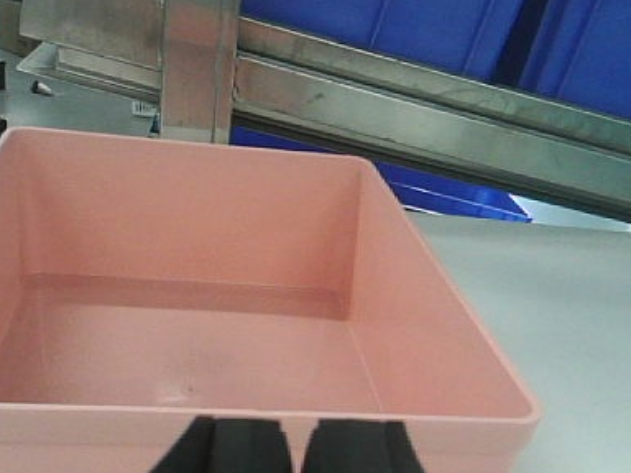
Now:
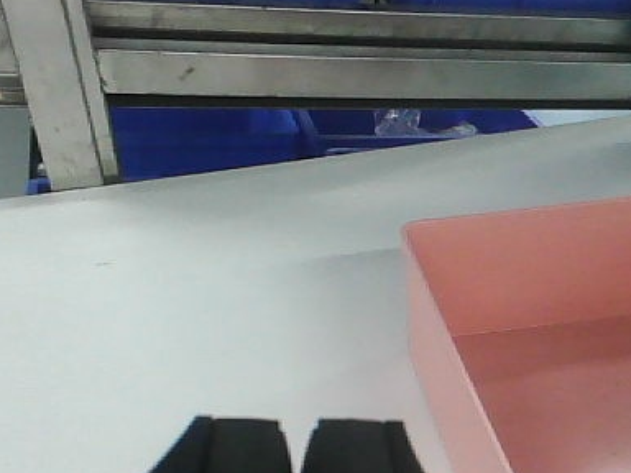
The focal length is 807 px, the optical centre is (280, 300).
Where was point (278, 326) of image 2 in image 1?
hidden
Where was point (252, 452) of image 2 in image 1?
on the gripper
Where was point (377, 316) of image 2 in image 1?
[476, 323]
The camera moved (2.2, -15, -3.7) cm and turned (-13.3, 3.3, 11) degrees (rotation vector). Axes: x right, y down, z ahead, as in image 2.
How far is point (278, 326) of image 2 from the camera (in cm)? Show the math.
In image 1: hidden, so can't triangulate
Depth ≈ 58.7 cm
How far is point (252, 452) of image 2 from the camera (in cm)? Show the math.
In image 1: it moves with the camera, so can't triangulate
Depth ≈ 10.1 cm
